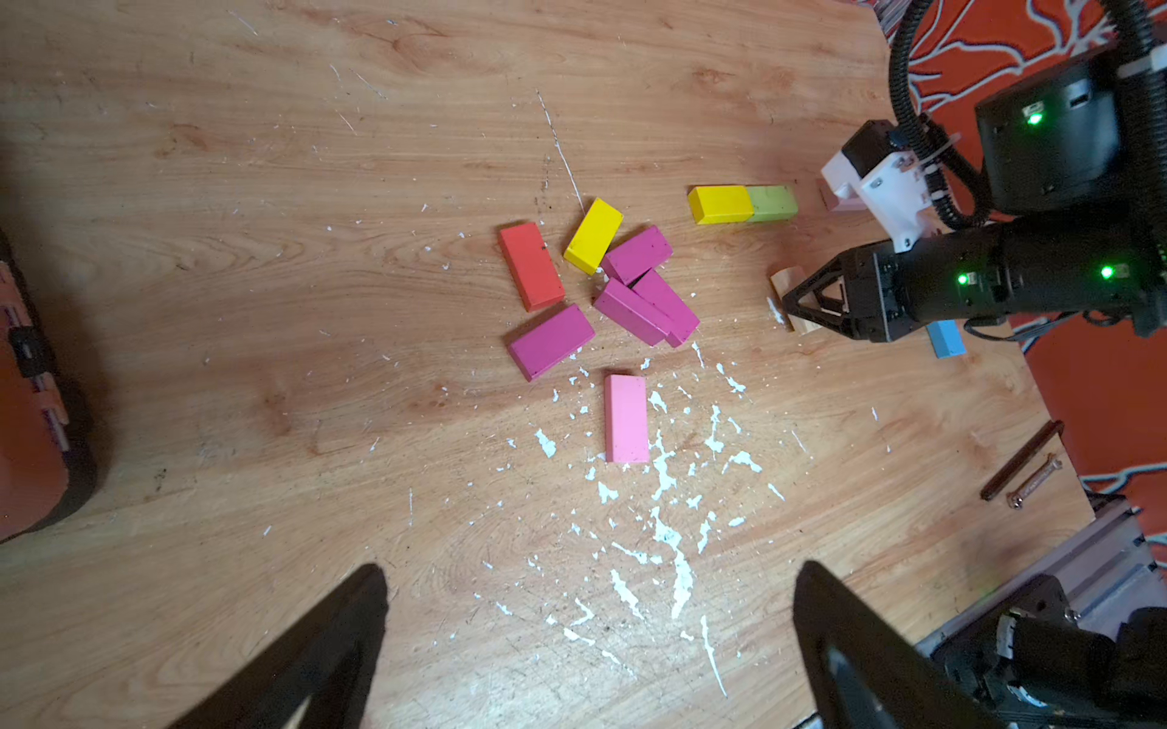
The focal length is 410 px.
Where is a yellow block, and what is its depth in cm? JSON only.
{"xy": [589, 244], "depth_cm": 32.9}
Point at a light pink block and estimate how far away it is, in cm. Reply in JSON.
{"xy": [626, 414], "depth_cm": 30.1}
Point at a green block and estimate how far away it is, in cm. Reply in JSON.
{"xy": [775, 206], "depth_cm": 40.9}
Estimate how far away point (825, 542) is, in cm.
34.3
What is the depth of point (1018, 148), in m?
0.21
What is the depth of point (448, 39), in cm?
34.9
